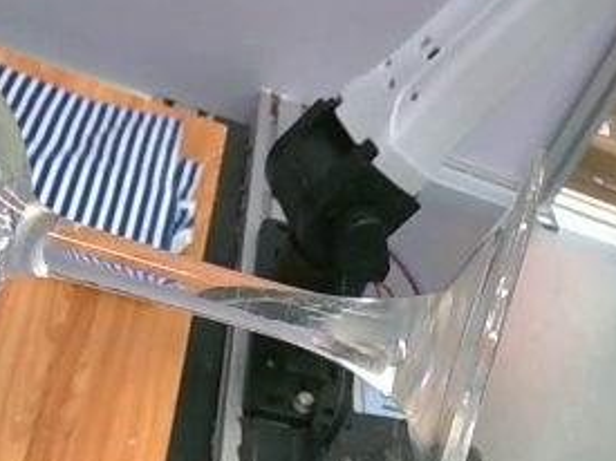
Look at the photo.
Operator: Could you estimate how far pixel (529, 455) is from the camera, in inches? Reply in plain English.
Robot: Close to 23.3 inches.
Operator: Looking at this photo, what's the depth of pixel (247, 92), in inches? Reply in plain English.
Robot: Roughly 33.9 inches.
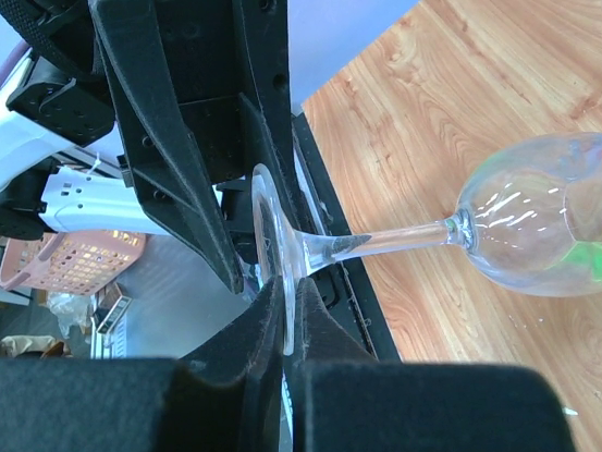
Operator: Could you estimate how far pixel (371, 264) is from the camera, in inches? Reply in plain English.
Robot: Close to 20.1 inches.
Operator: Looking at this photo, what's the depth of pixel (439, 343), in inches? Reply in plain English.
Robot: Roughly 16.6 inches.
